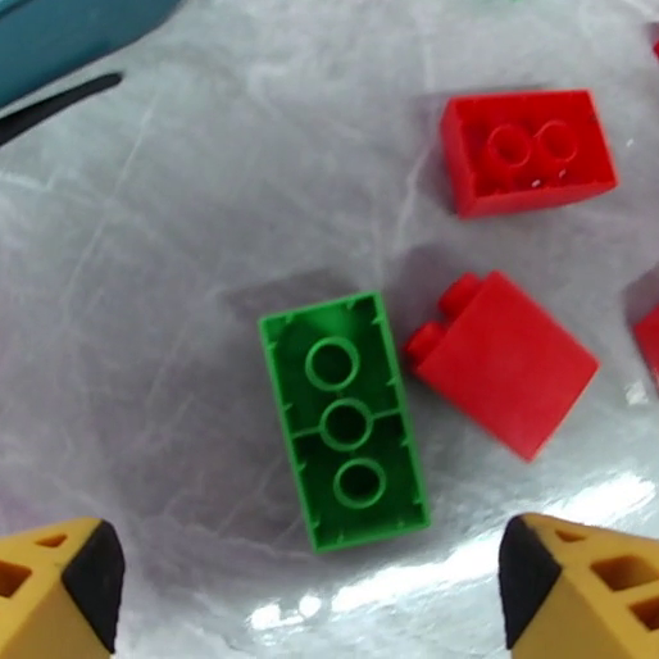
Question: I need to point straight at the green lego at pixel column 330, row 351. How much left/right, how much up/down? Answer in a sentence.
Answer: Relative to where the gripper currently aims, the green lego at pixel column 330, row 351 lies 0.002 metres right and 0.004 metres up.

Question: tcp to the green lego at pixel column 330, row 351 along the approach axis, how far
Answer in a sentence.
Answer: Along where the gripper points, the separation between its tips and the green lego at pixel column 330, row 351 is 0.058 metres.

